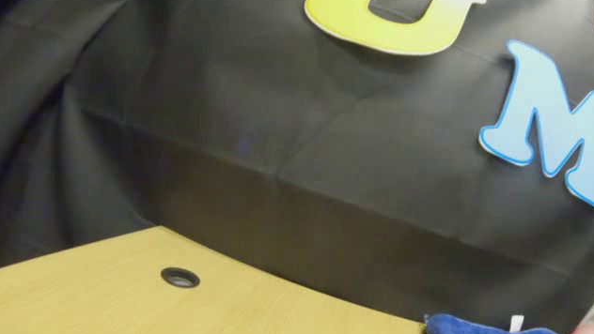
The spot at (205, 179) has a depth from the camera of 54 centimeters.
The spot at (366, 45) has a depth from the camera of 51 centimeters.
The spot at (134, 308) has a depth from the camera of 27 centimeters.
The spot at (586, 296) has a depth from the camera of 37 centimeters.
